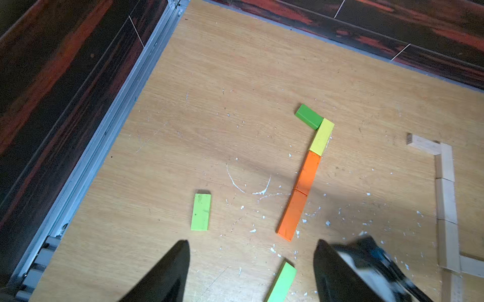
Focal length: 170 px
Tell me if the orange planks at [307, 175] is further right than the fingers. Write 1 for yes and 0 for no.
1
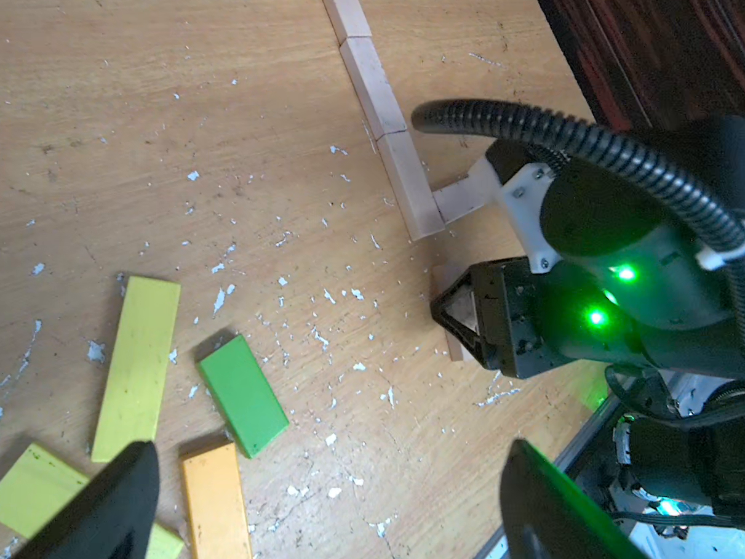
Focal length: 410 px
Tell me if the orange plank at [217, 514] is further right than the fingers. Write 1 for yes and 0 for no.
0
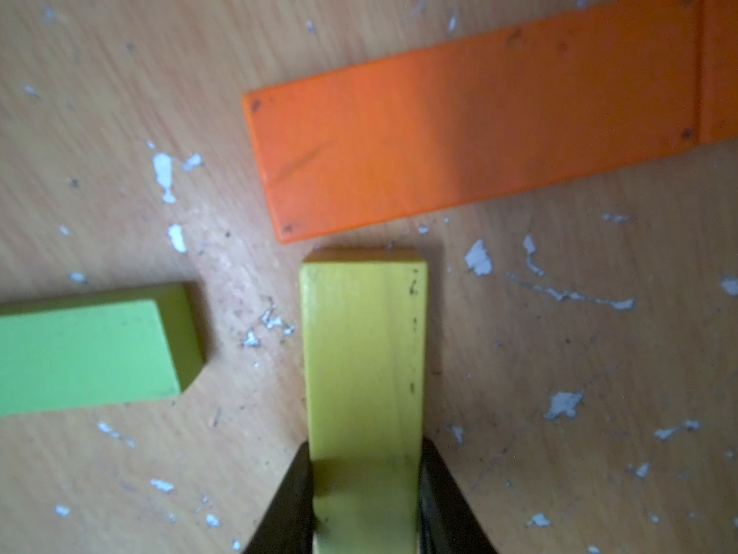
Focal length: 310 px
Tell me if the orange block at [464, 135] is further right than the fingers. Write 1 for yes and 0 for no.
1
